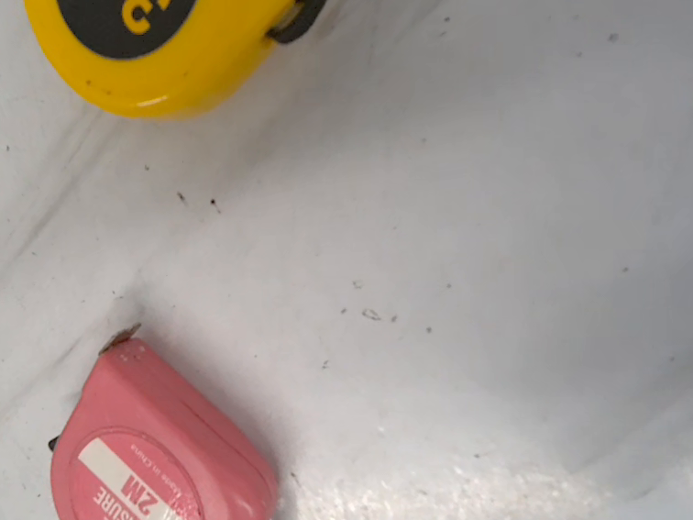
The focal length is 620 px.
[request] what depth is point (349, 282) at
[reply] Point (349, 282) is at a depth of 15.1 cm.
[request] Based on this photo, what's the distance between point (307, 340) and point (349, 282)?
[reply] The vector from point (307, 340) to point (349, 282) has a length of 1.8 cm.
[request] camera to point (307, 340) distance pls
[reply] The camera sees point (307, 340) at a depth of 15.6 cm.
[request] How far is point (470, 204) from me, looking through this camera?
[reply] Seen from the camera, point (470, 204) lies at a depth of 14.3 cm.
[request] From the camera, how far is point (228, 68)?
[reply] Relative to the camera, point (228, 68) sits at a depth of 12.8 cm.
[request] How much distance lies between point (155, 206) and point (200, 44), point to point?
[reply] The distance of point (155, 206) from point (200, 44) is about 4.9 cm.
